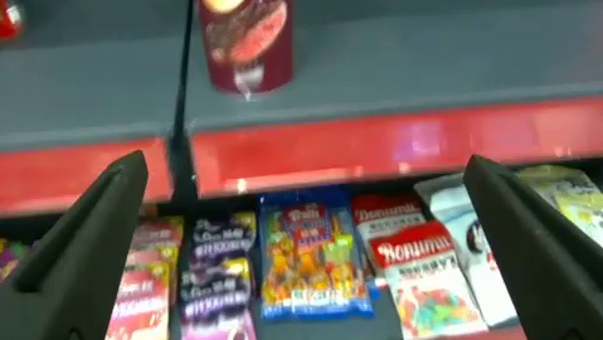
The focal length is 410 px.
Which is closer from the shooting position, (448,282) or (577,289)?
(577,289)

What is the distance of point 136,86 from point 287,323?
16.30 inches

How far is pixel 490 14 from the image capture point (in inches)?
15.78

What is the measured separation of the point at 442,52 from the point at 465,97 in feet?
0.219

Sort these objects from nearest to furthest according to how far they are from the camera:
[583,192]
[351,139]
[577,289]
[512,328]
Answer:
[577,289] < [351,139] < [512,328] < [583,192]

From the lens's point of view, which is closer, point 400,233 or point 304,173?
point 304,173

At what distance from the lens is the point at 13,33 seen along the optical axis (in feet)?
1.230

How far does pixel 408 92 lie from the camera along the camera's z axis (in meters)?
0.301

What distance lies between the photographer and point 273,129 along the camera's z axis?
276 millimetres

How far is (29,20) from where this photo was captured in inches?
15.61

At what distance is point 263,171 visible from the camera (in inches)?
11.02

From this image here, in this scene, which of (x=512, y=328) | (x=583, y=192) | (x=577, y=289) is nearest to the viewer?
(x=577, y=289)

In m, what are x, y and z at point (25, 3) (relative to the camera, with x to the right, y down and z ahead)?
(-0.291, -0.176, 0.425)

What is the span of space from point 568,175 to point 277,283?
0.594m

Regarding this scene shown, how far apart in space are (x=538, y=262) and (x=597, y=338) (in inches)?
0.80

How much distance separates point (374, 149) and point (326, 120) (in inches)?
1.52

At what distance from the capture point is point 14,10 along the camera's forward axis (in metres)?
0.376

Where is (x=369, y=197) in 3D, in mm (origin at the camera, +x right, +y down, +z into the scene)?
(124, 51, 765)

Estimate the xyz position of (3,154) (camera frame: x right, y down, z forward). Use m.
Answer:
(-0.199, -0.011, 0.264)

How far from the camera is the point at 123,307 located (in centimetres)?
57.7

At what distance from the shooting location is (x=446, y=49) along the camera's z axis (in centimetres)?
35.1

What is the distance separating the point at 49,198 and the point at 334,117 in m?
0.203

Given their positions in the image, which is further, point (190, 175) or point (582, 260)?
point (190, 175)
